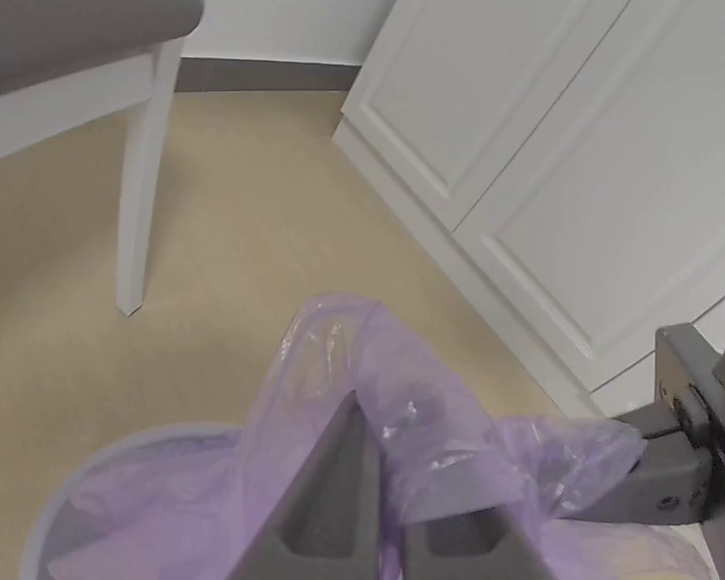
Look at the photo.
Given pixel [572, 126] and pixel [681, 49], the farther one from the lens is pixel [572, 126].
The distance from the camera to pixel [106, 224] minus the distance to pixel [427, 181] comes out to -218mm.
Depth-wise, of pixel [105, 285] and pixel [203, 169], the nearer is pixel [105, 285].
